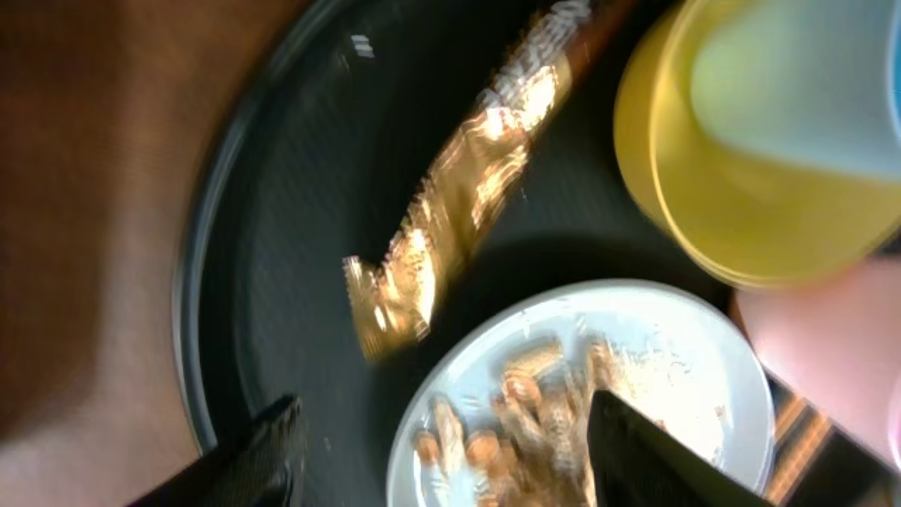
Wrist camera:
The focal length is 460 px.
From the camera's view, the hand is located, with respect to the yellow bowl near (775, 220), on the left.
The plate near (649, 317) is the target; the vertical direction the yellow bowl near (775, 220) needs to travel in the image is down.
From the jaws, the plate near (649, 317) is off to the right as seen in the photo.
